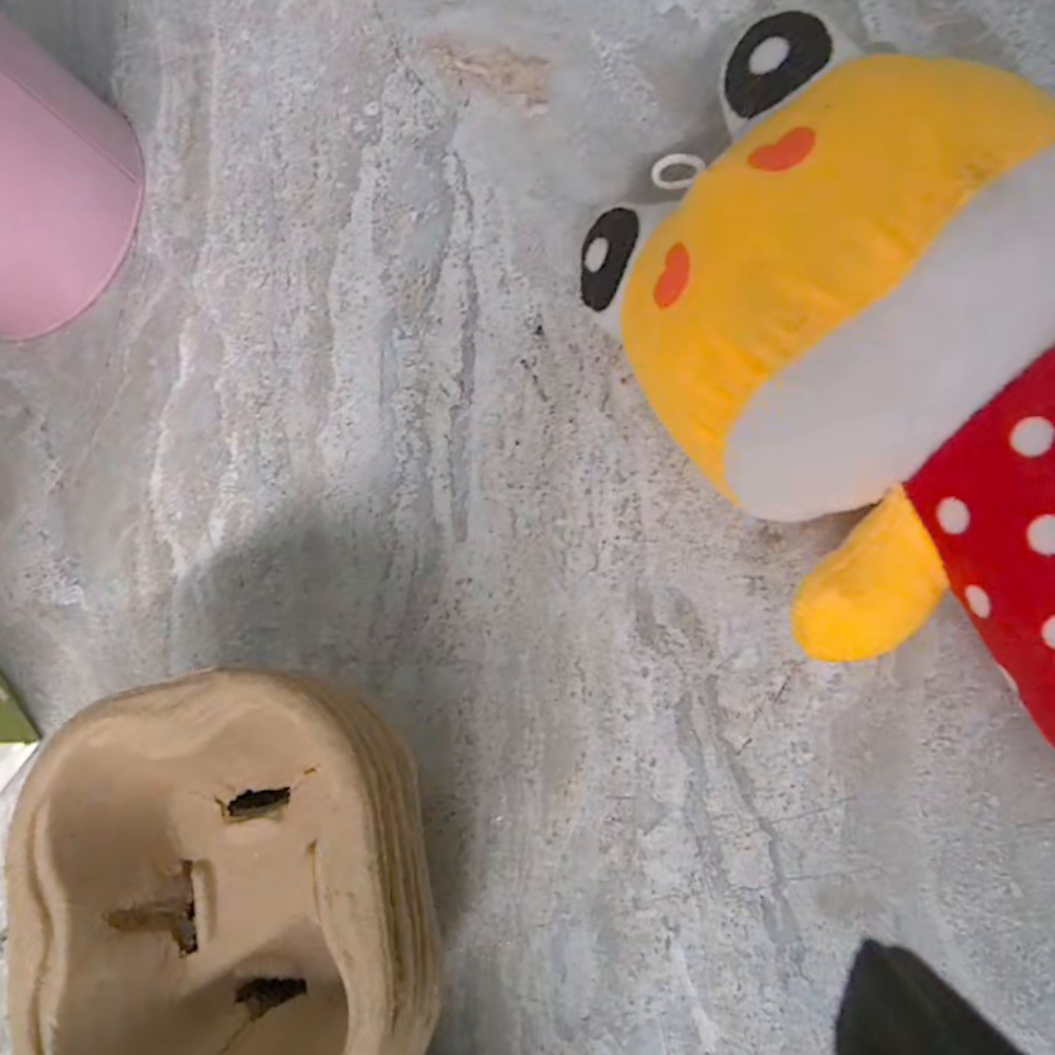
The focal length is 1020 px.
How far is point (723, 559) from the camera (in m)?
0.30
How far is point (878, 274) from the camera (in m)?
0.22
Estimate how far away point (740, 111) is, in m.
0.27
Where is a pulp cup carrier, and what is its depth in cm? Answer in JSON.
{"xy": [224, 946], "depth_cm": 28.3}
